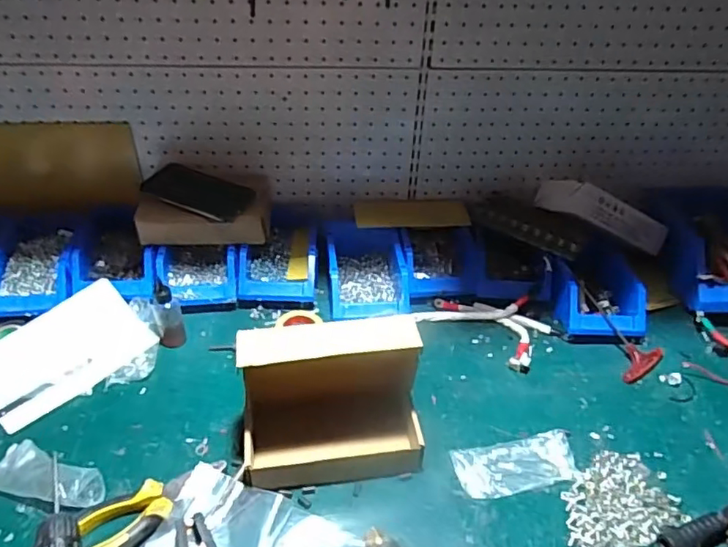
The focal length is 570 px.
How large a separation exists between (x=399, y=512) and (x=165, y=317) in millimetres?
405

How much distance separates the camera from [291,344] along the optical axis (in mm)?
614

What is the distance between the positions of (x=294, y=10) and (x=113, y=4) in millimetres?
241

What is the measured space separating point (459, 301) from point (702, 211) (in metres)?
0.473

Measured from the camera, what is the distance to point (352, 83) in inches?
33.36

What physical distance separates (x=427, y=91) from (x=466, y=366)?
413 millimetres

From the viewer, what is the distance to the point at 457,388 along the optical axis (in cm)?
77.2

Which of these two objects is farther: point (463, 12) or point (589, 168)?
point (589, 168)

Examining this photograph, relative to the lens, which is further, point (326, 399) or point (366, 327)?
point (326, 399)

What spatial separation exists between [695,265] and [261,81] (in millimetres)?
696

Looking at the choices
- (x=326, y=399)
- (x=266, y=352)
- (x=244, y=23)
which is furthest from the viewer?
(x=244, y=23)

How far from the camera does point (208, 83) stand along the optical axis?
84.1cm

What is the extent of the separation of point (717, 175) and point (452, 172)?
1.474 feet

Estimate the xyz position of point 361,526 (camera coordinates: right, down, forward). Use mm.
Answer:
(-3, 278, 627)

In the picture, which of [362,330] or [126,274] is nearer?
[362,330]

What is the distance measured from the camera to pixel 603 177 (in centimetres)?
96.9

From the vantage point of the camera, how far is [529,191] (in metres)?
0.974

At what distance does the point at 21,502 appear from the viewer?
63.0 centimetres

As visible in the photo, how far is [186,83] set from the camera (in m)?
0.836

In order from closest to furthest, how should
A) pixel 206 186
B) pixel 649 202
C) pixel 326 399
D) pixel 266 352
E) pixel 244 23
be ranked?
pixel 266 352, pixel 326 399, pixel 244 23, pixel 206 186, pixel 649 202

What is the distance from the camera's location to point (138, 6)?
769 mm

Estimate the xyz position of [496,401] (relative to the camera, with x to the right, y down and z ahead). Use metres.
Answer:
(0.175, 0.169, 0.753)

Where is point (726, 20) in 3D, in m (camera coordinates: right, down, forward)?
(0.514, -0.358, 0.809)
